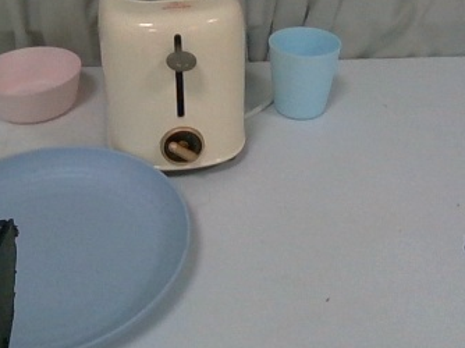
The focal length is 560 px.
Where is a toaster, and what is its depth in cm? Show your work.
Location: (173, 50)
Edge pixels: (102, 60), (244, 60)
Span in pixels = 244 − 102 = 142 px
Real span ≈ 12.5 cm
Depth = focal length × real span ÷ span in pixels = 560 × 12.5 ÷ 142 = 49.3 cm
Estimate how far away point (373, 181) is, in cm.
52.3
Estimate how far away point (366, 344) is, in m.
0.375
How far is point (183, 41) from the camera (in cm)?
45.9
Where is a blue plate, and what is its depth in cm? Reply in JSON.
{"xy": [102, 220], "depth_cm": 47.9}
